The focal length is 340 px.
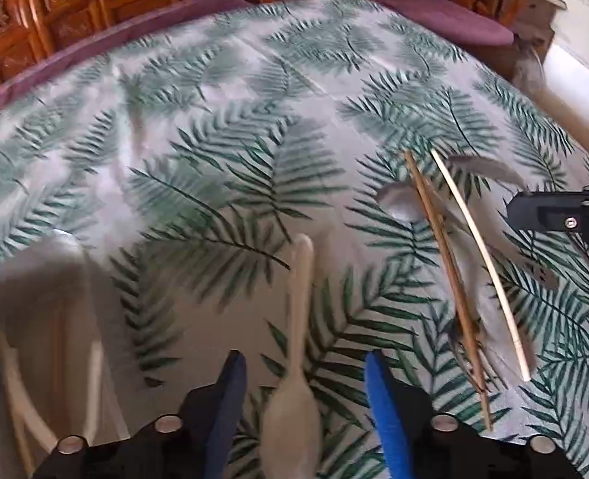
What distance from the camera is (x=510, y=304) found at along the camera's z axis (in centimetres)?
20.2

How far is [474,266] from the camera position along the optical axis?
220 mm

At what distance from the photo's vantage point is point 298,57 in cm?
38.6

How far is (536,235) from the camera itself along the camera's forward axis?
23.7cm

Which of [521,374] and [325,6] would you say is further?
[325,6]

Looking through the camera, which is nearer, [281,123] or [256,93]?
[281,123]

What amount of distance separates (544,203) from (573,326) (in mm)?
130

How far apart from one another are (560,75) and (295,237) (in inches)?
73.61

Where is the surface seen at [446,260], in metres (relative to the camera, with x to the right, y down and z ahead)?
(0.098, 0.012, 0.205)

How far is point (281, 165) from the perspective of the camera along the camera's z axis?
0.27m

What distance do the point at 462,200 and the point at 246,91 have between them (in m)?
0.24

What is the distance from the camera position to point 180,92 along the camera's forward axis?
0.34 m

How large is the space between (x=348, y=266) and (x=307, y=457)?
120mm

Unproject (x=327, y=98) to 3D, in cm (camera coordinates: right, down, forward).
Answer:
(3.3, -14.5, 32.9)

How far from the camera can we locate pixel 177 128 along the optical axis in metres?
0.30

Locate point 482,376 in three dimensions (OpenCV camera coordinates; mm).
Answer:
(104, 74, 156)

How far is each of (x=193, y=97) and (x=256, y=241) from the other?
0.20m

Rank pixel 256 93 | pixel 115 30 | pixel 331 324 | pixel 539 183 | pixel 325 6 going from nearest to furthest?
pixel 331 324, pixel 539 183, pixel 256 93, pixel 325 6, pixel 115 30

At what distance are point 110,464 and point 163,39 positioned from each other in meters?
0.56

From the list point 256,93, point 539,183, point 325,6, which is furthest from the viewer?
point 325,6

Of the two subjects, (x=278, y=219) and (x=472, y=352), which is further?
(x=278, y=219)

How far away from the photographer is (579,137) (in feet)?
4.08

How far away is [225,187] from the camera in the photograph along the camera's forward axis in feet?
0.85
